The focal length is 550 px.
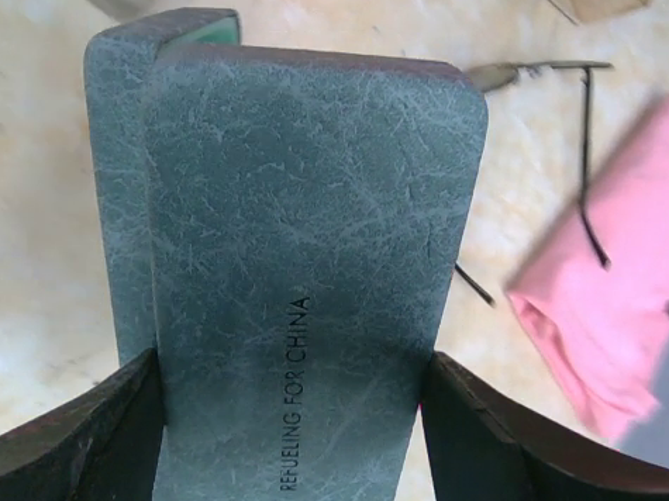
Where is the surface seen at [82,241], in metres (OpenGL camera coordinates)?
(-0.125, 0.004, -0.268)

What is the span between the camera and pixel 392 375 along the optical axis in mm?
129

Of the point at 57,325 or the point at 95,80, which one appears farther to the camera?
the point at 57,325

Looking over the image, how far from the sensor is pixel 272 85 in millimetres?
99

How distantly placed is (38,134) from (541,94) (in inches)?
13.22

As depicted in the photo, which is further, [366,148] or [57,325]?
[57,325]

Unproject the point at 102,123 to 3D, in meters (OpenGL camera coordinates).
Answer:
(-0.049, 0.027, -0.115)

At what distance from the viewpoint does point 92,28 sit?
26.3 cm

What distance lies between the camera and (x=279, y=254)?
113 mm

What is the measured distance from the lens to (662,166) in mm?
453

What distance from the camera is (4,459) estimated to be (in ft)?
0.24

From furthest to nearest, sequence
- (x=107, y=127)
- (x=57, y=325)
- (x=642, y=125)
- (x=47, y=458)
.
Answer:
(x=642, y=125) → (x=57, y=325) → (x=107, y=127) → (x=47, y=458)

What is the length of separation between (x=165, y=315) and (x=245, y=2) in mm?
234

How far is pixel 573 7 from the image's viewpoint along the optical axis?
1.330ft

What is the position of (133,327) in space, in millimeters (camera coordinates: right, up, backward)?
(-50, -19, -134)

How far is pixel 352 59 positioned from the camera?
0.350ft

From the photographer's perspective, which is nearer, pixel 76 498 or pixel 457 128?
pixel 76 498

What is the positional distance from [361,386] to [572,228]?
345mm

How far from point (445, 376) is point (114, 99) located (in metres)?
0.09

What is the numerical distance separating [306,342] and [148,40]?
2.79 inches

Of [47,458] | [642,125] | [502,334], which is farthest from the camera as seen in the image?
[642,125]

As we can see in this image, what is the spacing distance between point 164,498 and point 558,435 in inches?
4.26

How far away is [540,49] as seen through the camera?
41.0 centimetres
